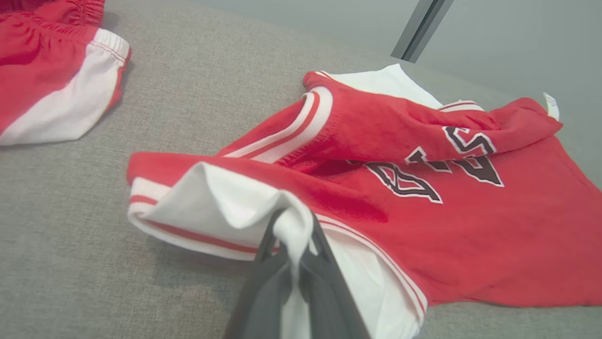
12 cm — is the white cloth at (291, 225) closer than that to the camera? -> Yes
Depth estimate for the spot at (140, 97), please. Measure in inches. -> I'd say 8.1 in.
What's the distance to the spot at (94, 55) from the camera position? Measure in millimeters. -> About 191 mm from the camera.
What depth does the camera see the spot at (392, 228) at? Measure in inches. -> 7.0 in, roughly.
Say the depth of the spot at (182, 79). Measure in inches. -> Roughly 9.1 in from the viewpoint.
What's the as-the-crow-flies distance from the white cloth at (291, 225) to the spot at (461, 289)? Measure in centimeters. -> Best guess: 13.8 cm.
